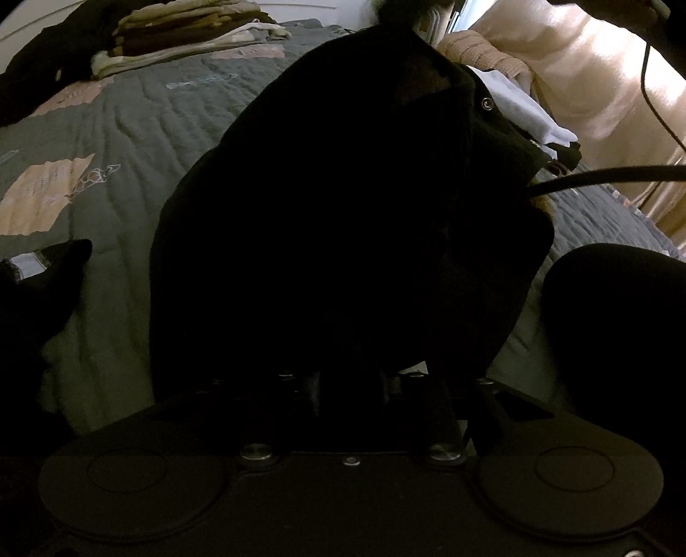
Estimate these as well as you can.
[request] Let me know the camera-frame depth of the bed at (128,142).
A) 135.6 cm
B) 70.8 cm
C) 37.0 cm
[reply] C
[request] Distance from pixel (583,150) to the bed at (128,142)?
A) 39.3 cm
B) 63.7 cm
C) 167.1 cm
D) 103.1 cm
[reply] C
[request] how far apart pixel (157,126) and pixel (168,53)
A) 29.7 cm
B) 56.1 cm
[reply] B
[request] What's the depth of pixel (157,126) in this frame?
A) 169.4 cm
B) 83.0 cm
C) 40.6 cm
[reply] C
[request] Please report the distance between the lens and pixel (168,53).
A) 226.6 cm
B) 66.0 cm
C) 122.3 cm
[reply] B
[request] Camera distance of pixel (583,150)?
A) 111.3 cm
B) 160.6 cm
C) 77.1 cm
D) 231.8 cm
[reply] A
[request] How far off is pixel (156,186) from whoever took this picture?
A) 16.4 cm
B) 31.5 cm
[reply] B
